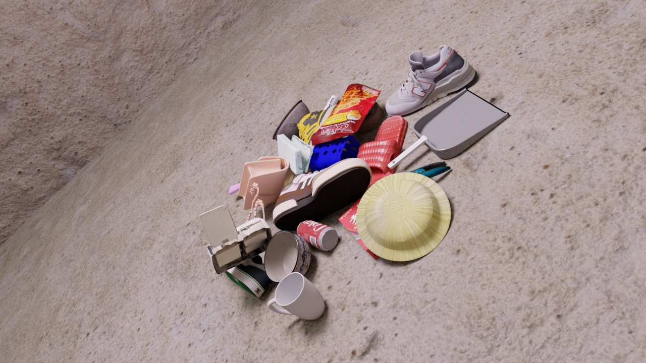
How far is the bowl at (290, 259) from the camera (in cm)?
102.4
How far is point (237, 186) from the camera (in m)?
1.335
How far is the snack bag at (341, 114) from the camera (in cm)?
118.3
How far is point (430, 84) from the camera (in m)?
1.080
